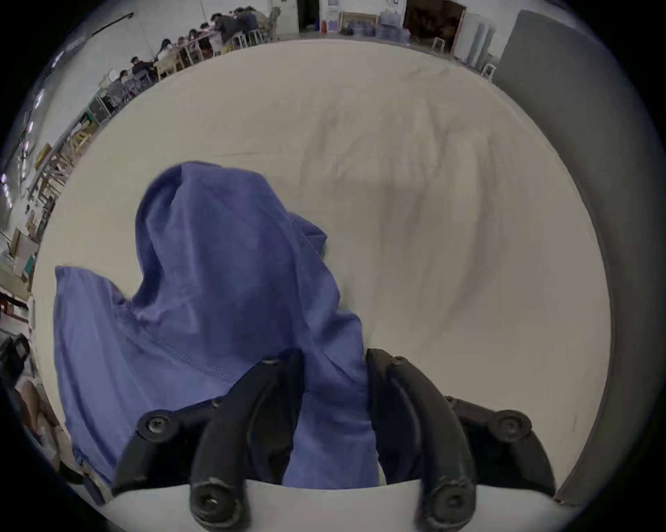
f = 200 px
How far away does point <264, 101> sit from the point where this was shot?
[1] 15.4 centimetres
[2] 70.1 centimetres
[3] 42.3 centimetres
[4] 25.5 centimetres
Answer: 4
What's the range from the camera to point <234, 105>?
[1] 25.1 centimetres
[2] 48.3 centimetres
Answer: 1
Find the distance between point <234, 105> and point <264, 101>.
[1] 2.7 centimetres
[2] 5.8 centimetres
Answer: 2
